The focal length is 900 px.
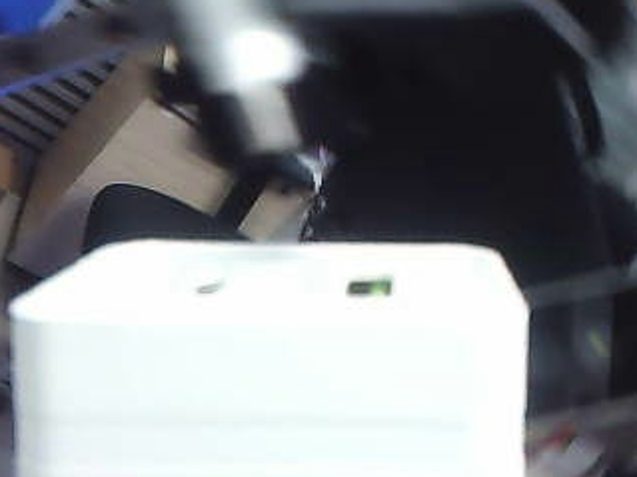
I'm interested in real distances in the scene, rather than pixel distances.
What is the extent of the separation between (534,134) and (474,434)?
9.9cm

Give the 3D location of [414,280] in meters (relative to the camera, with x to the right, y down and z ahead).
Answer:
(0.009, 0.004, 0.086)

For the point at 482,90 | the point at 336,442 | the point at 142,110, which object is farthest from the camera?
the point at 142,110

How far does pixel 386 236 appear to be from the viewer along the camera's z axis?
0.179 metres

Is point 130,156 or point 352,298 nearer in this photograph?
point 352,298

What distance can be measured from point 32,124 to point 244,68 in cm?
222.9

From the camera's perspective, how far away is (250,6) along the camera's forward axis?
8.0cm

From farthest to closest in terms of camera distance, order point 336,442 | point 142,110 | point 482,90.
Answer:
point 142,110, point 482,90, point 336,442

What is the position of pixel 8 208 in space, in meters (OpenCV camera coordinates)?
(-0.743, -0.075, 2.247)

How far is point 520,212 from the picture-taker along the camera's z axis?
170 millimetres

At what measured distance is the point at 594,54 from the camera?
0.475ft

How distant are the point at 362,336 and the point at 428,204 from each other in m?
0.102

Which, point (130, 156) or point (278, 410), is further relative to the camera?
point (130, 156)

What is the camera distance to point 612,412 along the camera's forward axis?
16.7 centimetres

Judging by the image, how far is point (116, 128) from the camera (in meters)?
1.868

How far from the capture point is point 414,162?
0.170 meters

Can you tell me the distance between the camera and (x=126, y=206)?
1854mm

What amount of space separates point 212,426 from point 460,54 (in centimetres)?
7.6

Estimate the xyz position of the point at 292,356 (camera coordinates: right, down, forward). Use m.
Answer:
(-0.002, 0.009, 0.074)

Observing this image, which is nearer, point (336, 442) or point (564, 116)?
point (336, 442)

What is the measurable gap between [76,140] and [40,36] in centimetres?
195.9

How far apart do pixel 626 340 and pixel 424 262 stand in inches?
3.42

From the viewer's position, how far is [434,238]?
17.6 centimetres
